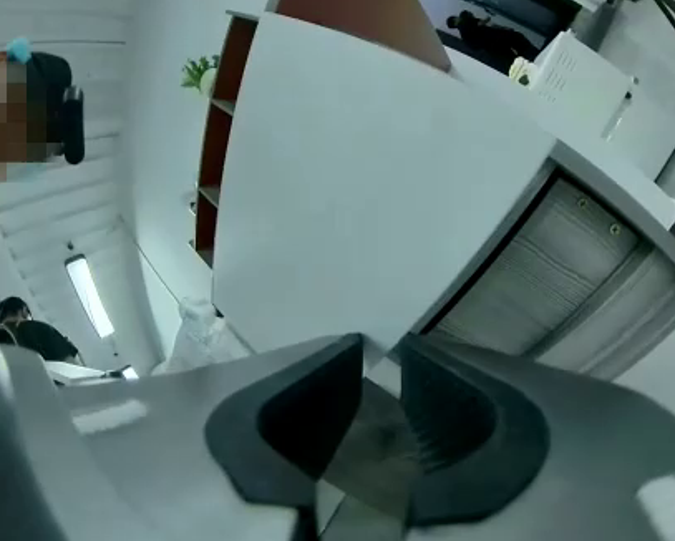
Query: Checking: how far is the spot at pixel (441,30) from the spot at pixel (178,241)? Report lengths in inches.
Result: About 169.3 inches, straight-line.
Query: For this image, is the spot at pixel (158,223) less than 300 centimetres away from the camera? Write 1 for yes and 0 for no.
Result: 1
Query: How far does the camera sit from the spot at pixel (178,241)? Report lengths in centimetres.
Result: I'd say 138.5 centimetres.
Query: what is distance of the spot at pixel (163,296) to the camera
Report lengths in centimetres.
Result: I'd say 205.7 centimetres.
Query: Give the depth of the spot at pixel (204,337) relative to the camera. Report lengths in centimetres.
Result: The spot at pixel (204,337) sits about 19.6 centimetres away.
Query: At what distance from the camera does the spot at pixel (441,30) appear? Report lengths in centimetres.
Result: That's 245.6 centimetres.
